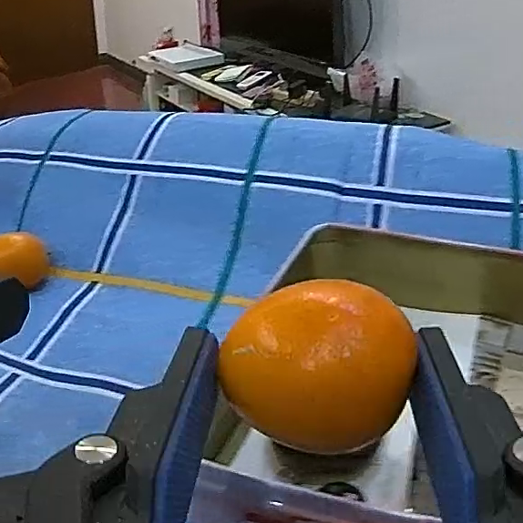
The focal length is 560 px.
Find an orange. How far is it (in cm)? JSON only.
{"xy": [314, 362], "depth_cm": 9.8}
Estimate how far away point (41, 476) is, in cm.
6.5
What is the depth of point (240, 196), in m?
0.335
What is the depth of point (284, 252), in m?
0.316
